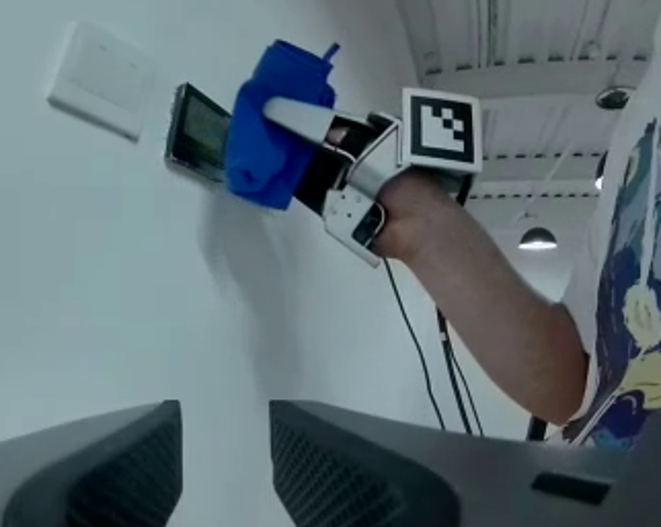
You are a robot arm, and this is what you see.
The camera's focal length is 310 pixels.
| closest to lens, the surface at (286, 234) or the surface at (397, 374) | the surface at (286, 234) |
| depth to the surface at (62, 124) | 16.2 cm |
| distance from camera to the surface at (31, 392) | 14.5 cm |
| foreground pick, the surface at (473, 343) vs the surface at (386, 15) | the surface at (473, 343) |
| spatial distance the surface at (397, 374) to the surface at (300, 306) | 113.4 cm |
